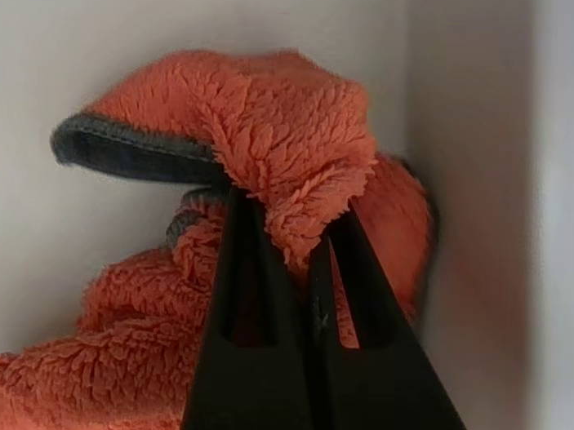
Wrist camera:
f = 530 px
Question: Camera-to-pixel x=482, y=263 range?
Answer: about 0.130 metres

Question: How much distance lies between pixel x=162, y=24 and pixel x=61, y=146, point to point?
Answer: about 0.047 metres

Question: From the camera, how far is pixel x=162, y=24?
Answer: about 0.156 metres

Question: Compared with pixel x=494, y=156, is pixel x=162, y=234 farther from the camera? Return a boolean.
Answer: true

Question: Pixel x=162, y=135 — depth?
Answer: about 0.134 metres

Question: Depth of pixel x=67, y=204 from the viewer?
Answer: about 0.153 metres

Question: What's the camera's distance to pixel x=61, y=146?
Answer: about 0.147 metres

